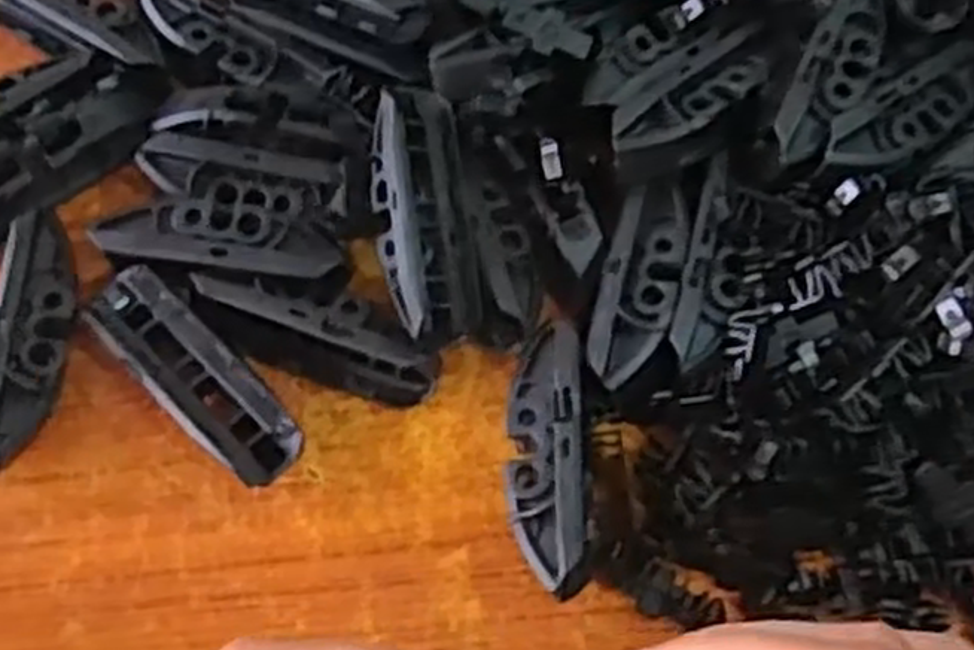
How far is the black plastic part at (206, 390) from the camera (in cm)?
31.3
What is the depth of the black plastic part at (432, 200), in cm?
31.6
